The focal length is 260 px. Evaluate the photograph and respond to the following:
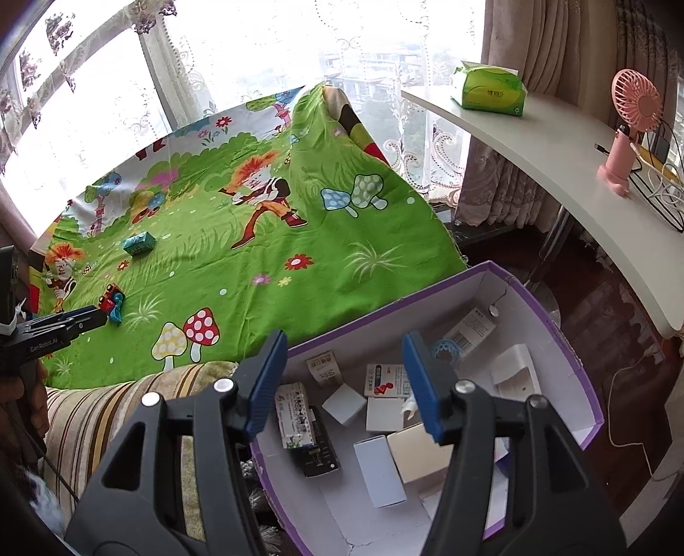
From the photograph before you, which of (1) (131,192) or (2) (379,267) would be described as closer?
(2) (379,267)

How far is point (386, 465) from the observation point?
8.36 inches

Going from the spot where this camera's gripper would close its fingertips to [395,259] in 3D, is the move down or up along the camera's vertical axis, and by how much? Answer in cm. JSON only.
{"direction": "up", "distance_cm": 4.4}

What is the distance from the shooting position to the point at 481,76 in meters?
0.330

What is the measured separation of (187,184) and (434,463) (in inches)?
26.74

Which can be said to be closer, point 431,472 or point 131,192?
point 431,472

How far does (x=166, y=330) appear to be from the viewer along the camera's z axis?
28.2 centimetres

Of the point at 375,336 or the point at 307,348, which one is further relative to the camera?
the point at 375,336

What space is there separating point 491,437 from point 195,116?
814mm

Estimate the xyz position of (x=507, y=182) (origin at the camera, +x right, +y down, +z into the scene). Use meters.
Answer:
(0.613, -0.316, 0.827)

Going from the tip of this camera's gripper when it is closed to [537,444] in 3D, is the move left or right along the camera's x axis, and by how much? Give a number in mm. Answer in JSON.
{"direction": "right", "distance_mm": 52}

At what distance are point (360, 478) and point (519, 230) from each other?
4.038ft

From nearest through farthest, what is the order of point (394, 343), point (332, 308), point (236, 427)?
point (236, 427) < point (332, 308) < point (394, 343)

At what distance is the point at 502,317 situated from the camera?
0.288 meters

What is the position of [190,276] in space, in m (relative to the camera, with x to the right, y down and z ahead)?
(-0.228, 0.016, 0.338)

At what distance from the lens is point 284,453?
220 mm

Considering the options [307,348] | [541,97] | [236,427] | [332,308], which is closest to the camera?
[236,427]

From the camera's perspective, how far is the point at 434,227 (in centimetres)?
30.5

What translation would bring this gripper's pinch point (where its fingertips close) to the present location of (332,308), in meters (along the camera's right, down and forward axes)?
(-0.015, 0.008, 0.143)

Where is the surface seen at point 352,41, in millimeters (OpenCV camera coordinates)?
(18, -584, 500)

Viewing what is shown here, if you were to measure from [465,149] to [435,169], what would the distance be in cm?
14.2

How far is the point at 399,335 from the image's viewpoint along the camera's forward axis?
0.306m

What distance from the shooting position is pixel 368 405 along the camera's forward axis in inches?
10.23

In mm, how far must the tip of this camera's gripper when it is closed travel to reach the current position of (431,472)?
158

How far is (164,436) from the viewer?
0.050 meters

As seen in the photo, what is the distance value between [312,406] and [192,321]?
0.180 metres

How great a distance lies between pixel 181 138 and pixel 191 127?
4.0 centimetres
